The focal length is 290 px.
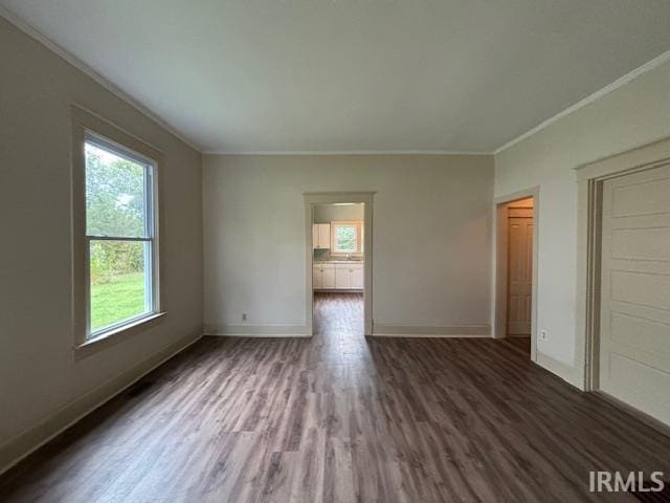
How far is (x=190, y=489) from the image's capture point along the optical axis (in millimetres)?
1648

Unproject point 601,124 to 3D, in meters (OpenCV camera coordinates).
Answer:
(2.39, -1.14, 2.64)

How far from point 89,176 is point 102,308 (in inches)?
45.1

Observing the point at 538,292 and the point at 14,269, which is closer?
the point at 14,269

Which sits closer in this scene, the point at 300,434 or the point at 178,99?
the point at 300,434

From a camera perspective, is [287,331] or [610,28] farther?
[287,331]

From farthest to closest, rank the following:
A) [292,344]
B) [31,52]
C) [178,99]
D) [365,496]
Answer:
[292,344], [178,99], [31,52], [365,496]

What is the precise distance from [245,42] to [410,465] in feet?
9.77

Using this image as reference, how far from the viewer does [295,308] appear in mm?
4566

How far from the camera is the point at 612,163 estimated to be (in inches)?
99.3

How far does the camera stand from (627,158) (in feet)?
7.85

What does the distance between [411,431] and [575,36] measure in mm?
2919

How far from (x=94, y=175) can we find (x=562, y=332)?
476 cm

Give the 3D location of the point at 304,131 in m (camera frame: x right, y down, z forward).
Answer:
(-0.38, -1.48, 3.64)

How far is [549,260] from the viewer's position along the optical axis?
331cm

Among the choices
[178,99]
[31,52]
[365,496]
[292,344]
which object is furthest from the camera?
[292,344]

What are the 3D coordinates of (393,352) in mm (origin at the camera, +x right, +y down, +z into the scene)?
(760, 1322, 3852)

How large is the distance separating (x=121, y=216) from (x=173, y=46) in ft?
5.48

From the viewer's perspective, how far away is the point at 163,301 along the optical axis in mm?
3473

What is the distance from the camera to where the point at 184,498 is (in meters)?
1.59

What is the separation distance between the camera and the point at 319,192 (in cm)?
449

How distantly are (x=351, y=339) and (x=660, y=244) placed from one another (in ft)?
11.2

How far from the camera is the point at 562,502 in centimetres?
158
